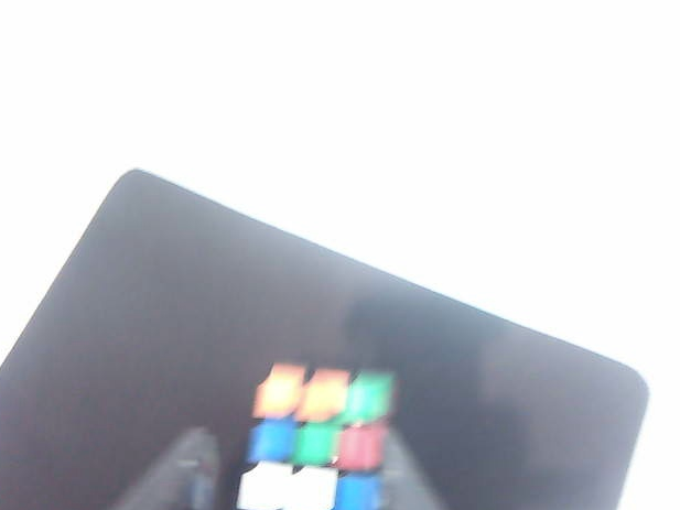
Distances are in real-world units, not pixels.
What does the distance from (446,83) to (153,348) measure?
10.04 inches

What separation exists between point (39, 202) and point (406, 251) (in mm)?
252

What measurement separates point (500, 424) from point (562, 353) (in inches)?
2.12

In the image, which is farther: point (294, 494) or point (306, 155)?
point (306, 155)

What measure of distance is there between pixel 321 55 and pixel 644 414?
0.300 metres

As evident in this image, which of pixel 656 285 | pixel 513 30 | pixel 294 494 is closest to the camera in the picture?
pixel 294 494

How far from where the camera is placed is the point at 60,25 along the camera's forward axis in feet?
1.260

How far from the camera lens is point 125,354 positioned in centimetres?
30.7

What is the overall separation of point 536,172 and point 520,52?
0.087m

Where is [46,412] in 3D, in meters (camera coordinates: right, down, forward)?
(-0.175, 0.094, 0.301)

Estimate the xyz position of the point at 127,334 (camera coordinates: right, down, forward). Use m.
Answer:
(-0.131, 0.049, 0.311)

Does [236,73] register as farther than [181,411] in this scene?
Yes

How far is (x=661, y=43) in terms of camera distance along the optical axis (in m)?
0.328

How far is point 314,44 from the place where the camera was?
1.168 ft

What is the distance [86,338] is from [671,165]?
1.233 ft

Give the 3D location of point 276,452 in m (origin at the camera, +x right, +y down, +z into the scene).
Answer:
(-0.029, 0.090, 0.229)

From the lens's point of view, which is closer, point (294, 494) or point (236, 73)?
point (294, 494)

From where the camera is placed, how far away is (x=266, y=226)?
1.061 ft

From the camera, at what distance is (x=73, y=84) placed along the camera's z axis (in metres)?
0.369

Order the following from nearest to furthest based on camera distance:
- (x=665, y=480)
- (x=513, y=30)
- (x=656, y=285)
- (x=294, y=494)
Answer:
(x=294, y=494), (x=665, y=480), (x=656, y=285), (x=513, y=30)

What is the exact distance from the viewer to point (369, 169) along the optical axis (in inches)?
12.91

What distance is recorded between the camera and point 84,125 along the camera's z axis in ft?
1.177

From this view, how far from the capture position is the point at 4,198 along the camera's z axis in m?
0.349
